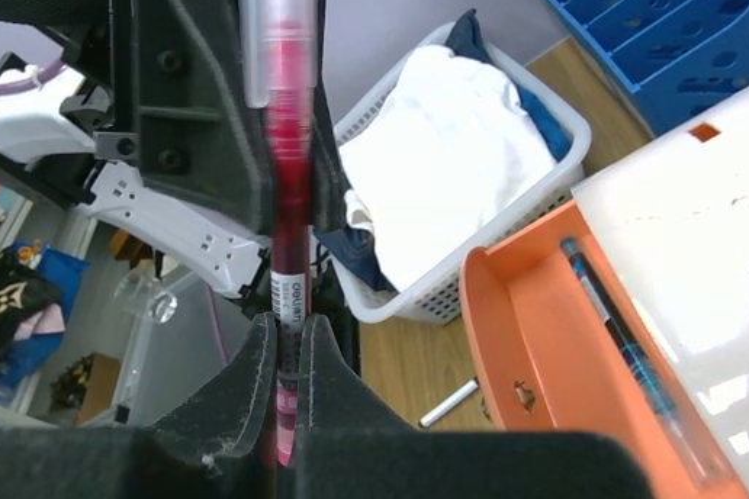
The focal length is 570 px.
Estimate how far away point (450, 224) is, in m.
0.527
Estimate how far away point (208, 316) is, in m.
0.979
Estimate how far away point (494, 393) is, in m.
0.230
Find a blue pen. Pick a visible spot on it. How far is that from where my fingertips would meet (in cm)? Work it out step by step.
Where the fingertips would meet: at (295, 325), depth ≈ 14.9 cm
Blue pen: at (700, 457), depth ≈ 22.7 cm
Ahead = object depth - fingertip depth = 22.7 - 14.9 = 7.8 cm
Right of the fingertips ≈ 16.0 cm
Down from the fingertips ≈ 6.4 cm
Distance = √(ahead² + right² + down²) = √(7.8² + 16.0² + 6.4²) = 18.9 cm
